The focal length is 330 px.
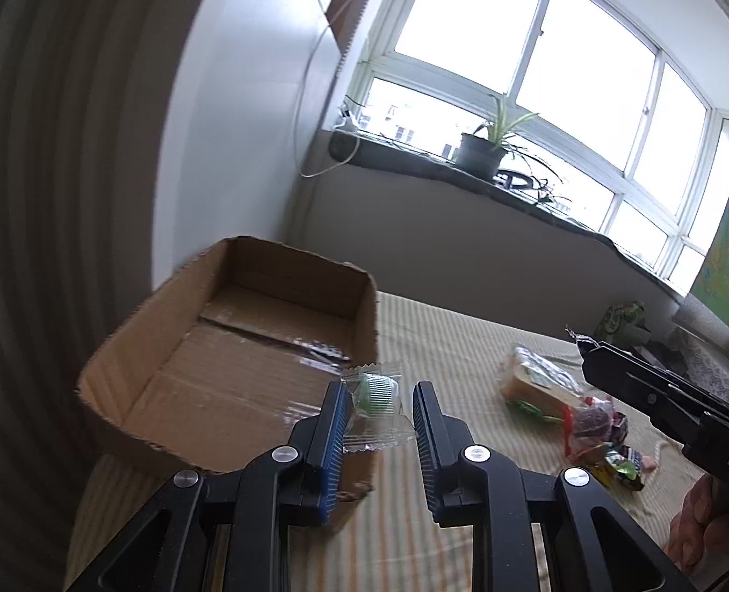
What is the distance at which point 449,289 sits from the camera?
90.9 centimetres

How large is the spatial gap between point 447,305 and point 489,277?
145 millimetres

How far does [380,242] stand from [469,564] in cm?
76.9

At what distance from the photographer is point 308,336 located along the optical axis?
0.321 metres

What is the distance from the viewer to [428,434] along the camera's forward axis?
0.284 feet

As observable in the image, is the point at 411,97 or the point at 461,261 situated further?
the point at 411,97

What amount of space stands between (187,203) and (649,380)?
32.5cm

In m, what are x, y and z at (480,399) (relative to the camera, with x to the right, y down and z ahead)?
(0.119, 0.108, 0.317)

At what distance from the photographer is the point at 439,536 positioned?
0.170 m

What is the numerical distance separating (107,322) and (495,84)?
172.8 centimetres

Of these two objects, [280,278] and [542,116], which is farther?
[542,116]

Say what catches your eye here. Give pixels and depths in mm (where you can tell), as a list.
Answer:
- potted plant (481, 151): 814 mm
- clear-wrapped green snack (374, 401)
- striped bedspread (413, 541): 165 mm
- open cardboard box (236, 356): 265 mm

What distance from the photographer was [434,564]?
0.495ft

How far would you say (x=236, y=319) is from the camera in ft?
0.996

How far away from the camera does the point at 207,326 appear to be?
0.931 feet

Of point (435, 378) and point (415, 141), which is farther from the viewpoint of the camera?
point (415, 141)

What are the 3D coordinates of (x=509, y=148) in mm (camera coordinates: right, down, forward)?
(410, -428, 818)

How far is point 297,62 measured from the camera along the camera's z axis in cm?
37.6
